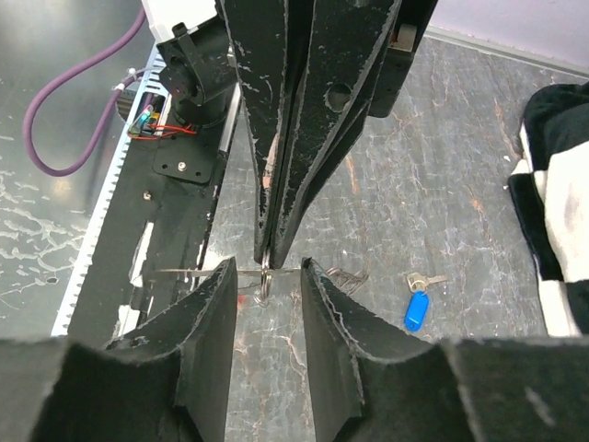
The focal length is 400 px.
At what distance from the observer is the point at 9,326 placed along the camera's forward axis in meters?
0.379

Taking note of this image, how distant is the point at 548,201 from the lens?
51.6 centimetres

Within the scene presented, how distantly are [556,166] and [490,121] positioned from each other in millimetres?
117

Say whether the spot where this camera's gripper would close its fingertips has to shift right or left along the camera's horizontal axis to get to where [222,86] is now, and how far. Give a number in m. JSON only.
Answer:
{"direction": "left", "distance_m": 0.062}

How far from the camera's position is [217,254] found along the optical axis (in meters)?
0.449

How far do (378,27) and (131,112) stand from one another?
1.460 feet

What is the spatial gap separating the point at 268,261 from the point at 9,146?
425 millimetres

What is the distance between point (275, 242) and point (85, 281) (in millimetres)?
329

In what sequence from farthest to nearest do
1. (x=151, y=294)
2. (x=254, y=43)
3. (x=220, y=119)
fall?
1. (x=220, y=119)
2. (x=151, y=294)
3. (x=254, y=43)

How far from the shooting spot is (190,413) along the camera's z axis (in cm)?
6.1

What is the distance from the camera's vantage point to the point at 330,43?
113 millimetres

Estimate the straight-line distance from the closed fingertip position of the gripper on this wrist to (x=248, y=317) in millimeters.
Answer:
300

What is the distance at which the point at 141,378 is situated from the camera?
0.043m

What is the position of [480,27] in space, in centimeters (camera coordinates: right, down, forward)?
(31.5, -32.8, 68.7)

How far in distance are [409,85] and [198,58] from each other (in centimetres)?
34.2

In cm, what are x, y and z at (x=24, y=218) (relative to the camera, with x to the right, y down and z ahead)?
(-29.4, -0.2, 41.5)

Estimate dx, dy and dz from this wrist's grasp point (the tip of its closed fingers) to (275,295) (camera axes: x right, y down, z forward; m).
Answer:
(-0.012, 0.066, 0.299)

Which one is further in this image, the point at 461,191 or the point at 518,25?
the point at 518,25

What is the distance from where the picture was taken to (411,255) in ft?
1.633

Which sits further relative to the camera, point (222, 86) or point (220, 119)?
point (220, 119)

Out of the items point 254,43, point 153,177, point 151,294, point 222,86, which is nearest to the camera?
point 254,43

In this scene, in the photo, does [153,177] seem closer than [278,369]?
No

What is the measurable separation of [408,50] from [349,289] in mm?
356

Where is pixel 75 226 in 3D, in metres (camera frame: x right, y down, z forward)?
(-0.242, 0.006, 0.423)

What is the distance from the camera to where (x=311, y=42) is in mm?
115

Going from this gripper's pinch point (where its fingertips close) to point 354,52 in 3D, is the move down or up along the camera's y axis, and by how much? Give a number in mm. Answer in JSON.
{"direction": "up", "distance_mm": 65}

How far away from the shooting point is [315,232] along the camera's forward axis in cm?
48.2
